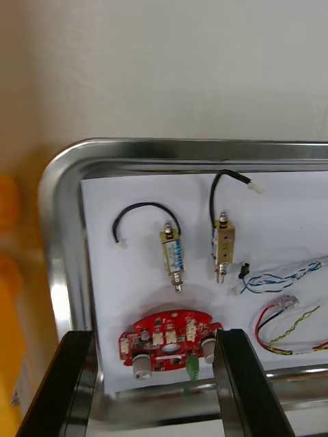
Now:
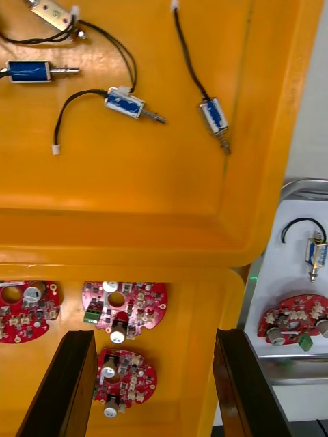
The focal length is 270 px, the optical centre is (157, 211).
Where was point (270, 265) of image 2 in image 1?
[113, 273]
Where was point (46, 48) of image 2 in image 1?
out of view
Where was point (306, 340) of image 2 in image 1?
[192, 365]
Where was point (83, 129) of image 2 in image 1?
out of view
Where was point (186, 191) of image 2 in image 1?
out of view
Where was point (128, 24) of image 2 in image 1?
out of view
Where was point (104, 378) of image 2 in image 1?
out of view
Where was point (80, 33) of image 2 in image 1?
out of view
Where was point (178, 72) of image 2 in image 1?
out of view
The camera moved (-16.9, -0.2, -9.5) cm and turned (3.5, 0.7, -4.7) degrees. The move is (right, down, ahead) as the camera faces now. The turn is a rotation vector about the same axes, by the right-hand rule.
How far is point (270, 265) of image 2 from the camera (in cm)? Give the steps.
Same point in image 1: (113, 273)
Lens distortion: small
With the camera's turn undone = (113, 273) rotated by (-3.5, -0.7, 4.7) degrees = (103, 287)
Disparity in x = 103 - 270 = -167 px
Pixels from centre = 103 - 157 = -54 px
Depth = (focal length × move right - pixels from centre × move ahead) / disparity = (270 × (-16.9) - (-54) × (-9.5)) / (-167) = (-4563 - 513) / (-167) = -5076 / (-167) = 30.4 cm
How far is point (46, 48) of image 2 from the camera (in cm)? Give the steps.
Same point in image 1: out of view, so can't triangulate
Depth ≈ 20.9 cm
